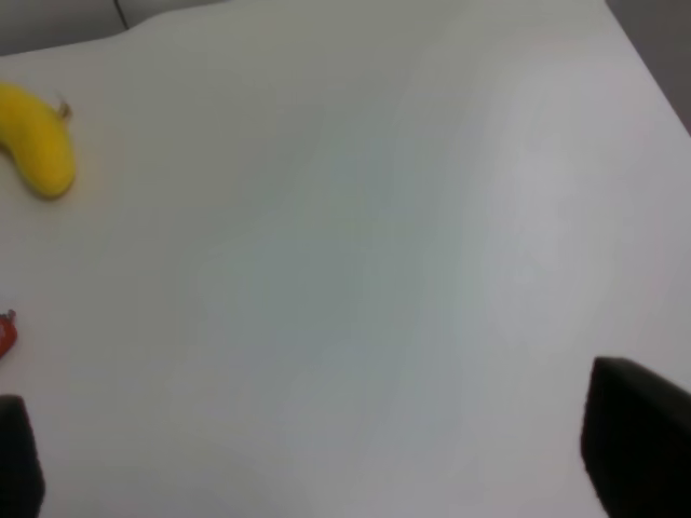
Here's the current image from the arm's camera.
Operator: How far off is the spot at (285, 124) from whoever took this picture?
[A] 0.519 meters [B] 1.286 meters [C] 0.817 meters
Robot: [A] 0.519 meters
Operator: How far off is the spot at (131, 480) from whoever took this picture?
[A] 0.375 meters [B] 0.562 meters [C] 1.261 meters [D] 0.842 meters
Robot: [A] 0.375 meters
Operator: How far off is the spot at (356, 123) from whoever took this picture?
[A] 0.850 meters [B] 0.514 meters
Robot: [B] 0.514 meters
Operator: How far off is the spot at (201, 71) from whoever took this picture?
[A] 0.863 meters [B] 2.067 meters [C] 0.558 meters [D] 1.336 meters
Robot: [C] 0.558 meters
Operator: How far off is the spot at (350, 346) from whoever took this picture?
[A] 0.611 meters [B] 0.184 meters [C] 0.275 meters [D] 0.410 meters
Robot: [D] 0.410 meters
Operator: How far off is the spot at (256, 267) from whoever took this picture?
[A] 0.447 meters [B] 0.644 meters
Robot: [A] 0.447 meters
